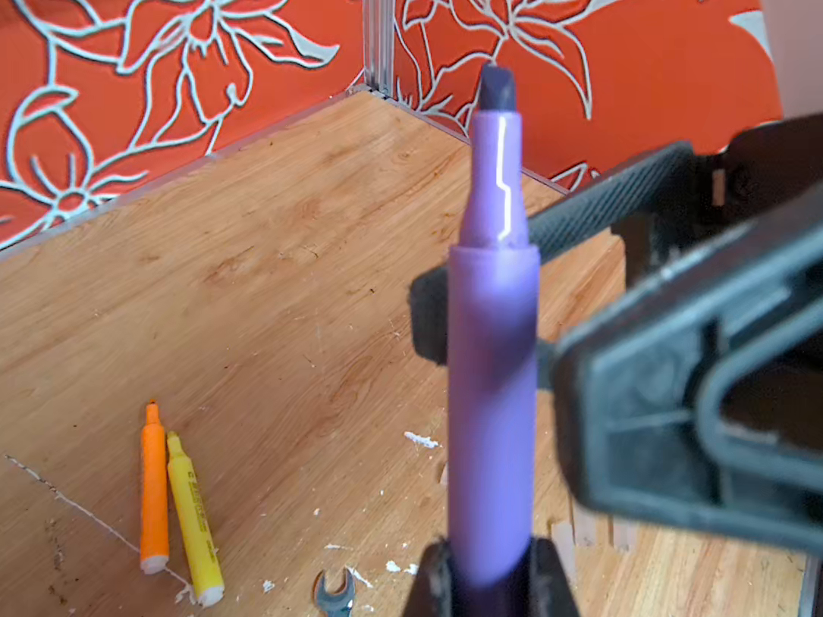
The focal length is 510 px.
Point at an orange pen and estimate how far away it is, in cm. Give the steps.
Location: (152, 436)
Edge pixels: (154, 401), (154, 573)
Apparent size = 573 - 401 = 172 px
True size ≈ 11.8 cm
Distance from the camera = focal length × true size / apparent size = 510 × 11.8 / 172 = 35.0 cm
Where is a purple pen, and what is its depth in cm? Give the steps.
Location: (491, 259)
Edge pixels: (448, 407), (535, 408)
Apparent size = √((535 - 448)² + (408 - 407)²) = 87 px
True size ≈ 1.4 cm
Distance from the camera = focal length × true size / apparent size = 510 × 1.4 / 87 = 8.2 cm
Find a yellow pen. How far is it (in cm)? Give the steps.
Location: (198, 543)
Edge pixels: (172, 432), (212, 604)
Apparent size = √((212 - 172)² + (604 - 432)²) = 177 px
True size ≈ 11.9 cm
Distance from the camera = focal length × true size / apparent size = 510 × 11.9 / 177 = 34.3 cm
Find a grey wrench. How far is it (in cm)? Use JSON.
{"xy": [334, 603], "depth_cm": 32.9}
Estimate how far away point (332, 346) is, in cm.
46.4
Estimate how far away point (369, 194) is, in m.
0.618
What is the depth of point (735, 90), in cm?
58.0
